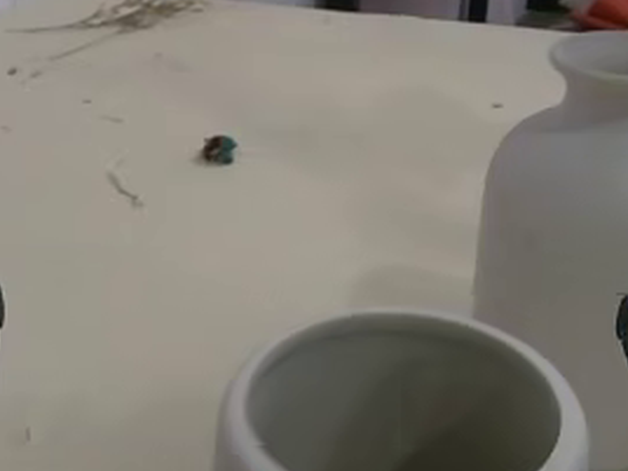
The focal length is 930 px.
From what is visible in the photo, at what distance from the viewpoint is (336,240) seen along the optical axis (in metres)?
0.418

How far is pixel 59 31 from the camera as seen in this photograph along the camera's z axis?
739mm

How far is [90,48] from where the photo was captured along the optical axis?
2.279 ft

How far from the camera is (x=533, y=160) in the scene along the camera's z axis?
0.264 m

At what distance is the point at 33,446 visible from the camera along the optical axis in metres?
0.286

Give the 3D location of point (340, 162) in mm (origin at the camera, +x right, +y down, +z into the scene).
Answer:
(13, -38, 495)

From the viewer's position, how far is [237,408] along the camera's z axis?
0.433ft

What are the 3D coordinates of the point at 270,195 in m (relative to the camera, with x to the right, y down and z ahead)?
(-0.022, -0.020, 0.460)

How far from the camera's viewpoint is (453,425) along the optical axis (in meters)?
0.158

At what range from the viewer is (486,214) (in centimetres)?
28.2

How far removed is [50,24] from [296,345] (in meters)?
0.668

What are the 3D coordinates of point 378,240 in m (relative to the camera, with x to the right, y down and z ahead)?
(0.028, 0.002, 0.417)

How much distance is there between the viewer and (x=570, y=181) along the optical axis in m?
0.257
